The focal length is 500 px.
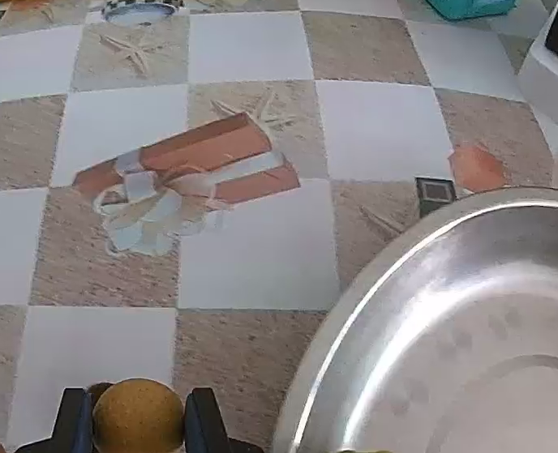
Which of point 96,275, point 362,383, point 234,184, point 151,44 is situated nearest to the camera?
point 362,383

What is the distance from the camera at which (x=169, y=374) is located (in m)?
0.182

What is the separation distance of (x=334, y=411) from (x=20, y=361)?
0.128 m

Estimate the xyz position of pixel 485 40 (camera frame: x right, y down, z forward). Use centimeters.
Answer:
(14.0, -11.8, 28.7)

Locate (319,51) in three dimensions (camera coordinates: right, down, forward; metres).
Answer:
(0.027, -0.097, 0.267)

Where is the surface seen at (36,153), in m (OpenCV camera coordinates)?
(-0.121, -0.040, 0.230)

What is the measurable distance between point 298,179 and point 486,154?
102 millimetres

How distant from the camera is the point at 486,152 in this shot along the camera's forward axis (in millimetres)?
240

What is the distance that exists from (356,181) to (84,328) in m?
0.136

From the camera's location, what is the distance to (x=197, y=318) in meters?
0.193

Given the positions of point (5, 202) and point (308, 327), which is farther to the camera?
point (5, 202)

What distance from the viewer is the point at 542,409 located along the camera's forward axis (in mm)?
181

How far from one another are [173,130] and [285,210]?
0.227ft

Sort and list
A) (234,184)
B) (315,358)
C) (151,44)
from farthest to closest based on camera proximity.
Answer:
1. (151,44)
2. (234,184)
3. (315,358)

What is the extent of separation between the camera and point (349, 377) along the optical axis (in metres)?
0.170

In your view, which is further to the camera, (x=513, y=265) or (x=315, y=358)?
(x=513, y=265)

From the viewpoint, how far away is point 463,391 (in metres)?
0.184

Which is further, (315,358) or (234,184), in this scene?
(234,184)

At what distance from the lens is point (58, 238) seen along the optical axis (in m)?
0.207

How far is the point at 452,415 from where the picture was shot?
7.06 inches

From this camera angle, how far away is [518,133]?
0.820ft

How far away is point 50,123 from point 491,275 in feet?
0.745

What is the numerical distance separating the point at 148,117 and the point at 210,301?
0.103 metres
